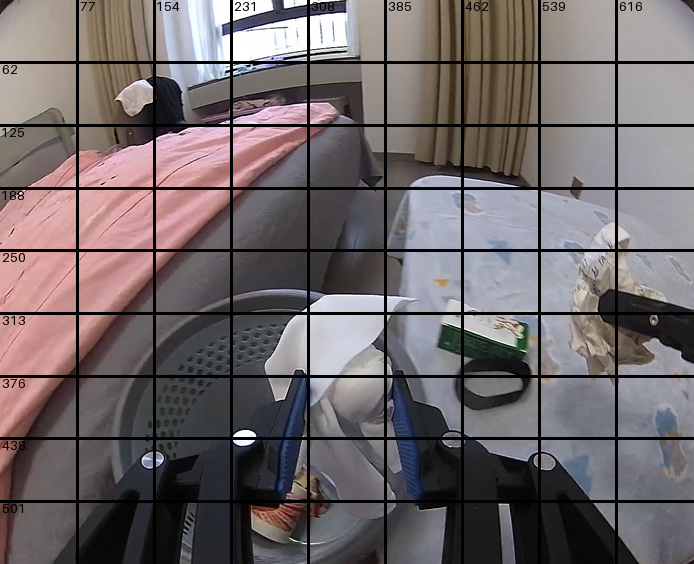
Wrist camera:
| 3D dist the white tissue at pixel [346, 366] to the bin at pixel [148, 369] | 0.24 metres |
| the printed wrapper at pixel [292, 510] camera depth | 0.29 metres |
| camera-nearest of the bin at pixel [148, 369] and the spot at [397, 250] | the bin at pixel [148, 369] |
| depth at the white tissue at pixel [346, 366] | 0.10 metres |
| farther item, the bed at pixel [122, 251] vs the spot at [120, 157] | the spot at [120, 157] |
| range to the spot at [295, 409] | 0.09 metres |
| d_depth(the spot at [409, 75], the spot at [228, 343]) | 1.27 metres |
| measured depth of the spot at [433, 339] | 0.27 metres |
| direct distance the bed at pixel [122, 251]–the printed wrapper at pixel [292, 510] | 0.39 metres |
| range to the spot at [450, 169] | 1.83 metres |
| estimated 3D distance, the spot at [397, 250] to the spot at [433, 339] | 0.42 metres |
